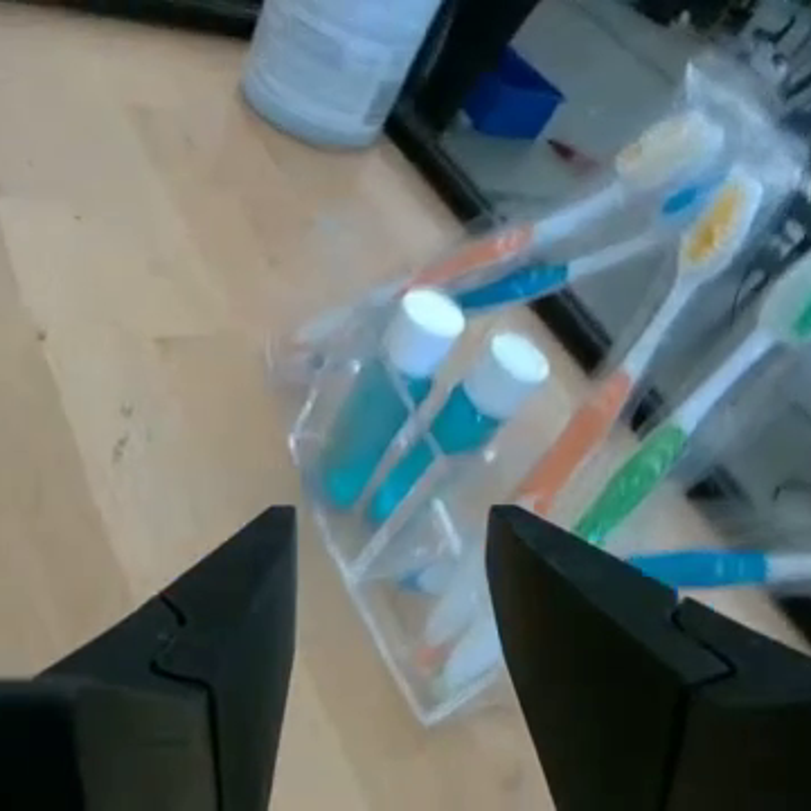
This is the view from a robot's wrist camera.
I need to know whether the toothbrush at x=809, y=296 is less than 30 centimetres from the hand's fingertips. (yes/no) Yes.
